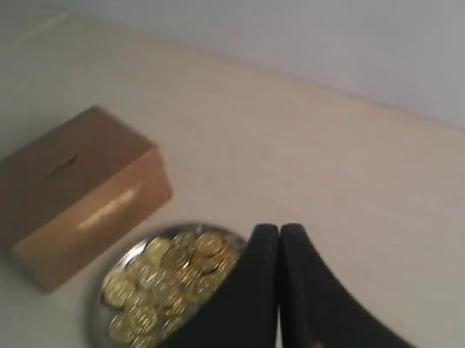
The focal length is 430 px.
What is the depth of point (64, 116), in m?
0.75
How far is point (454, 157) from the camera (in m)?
0.63
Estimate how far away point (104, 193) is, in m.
0.50
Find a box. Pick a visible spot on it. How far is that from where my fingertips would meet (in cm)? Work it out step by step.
Where the fingertips would meet: at (282, 258), depth ≈ 12.0 cm
Box: at (82, 187), depth ≈ 50.2 cm
Forward = object depth - fingertip depth = 50.2 - 12.0 = 38.2 cm
Right of the fingertips ≈ -22.8 cm
Down from the fingertips ≈ 2.4 cm
Straight-line distance = √(forward² + right² + down²) = √(38.2² + (-22.8)² + 2.4²) = 44.6 cm
